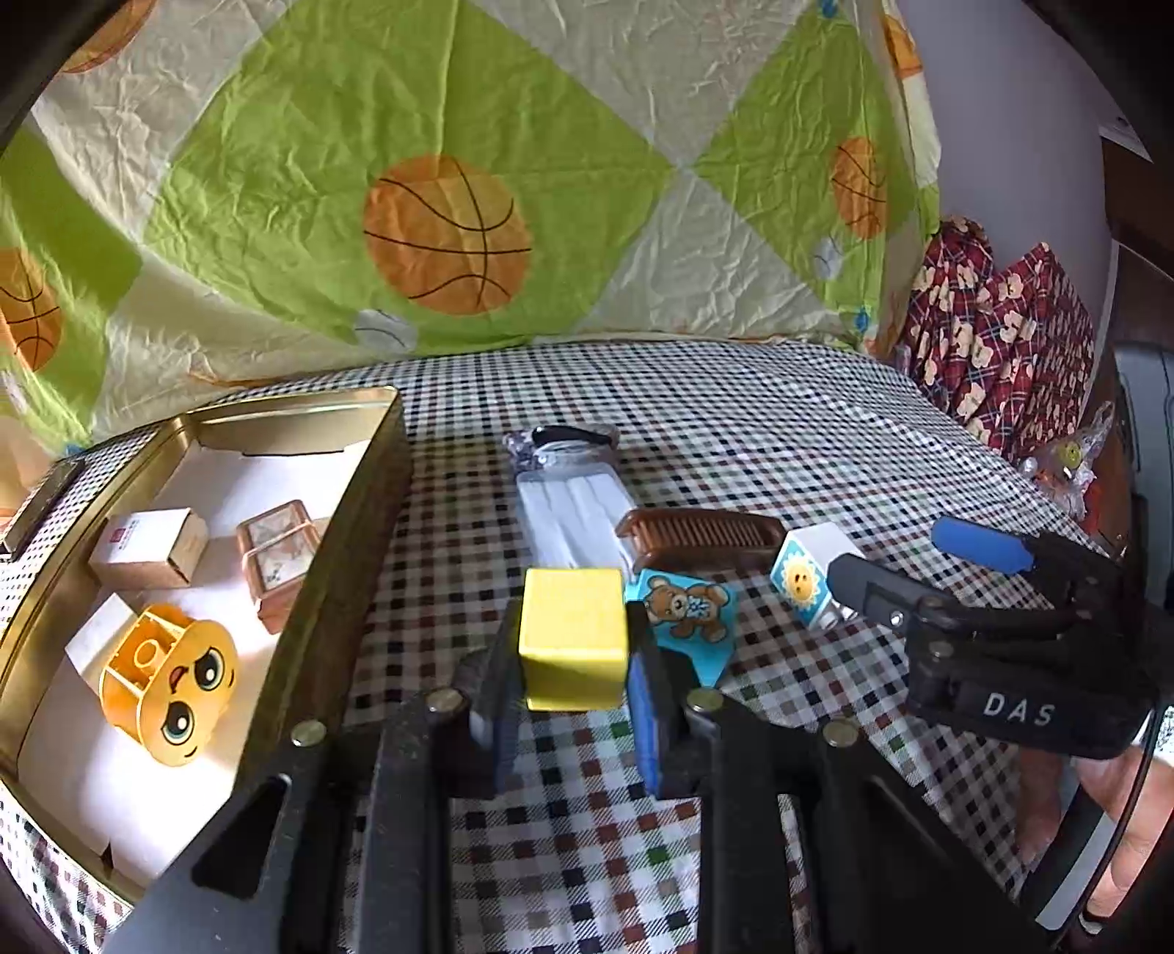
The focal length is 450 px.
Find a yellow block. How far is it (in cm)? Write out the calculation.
Location: (574, 637)
Edge pixels: (517, 640), (628, 640)
Apparent span = 628 - 517 = 111 px
Real span ~ 2.5 cm
Distance = focal length * real span / apparent span = 450 * 2.5 / 111 = 10.1 cm
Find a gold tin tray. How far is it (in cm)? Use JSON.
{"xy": [345, 514], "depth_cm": 16.3}
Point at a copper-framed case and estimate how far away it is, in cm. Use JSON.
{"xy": [277, 558], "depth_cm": 17.0}
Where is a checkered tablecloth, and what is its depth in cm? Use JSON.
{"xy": [734, 441], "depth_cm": 31.7}
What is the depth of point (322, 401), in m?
0.253
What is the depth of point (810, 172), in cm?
39.0
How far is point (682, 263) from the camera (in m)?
0.430
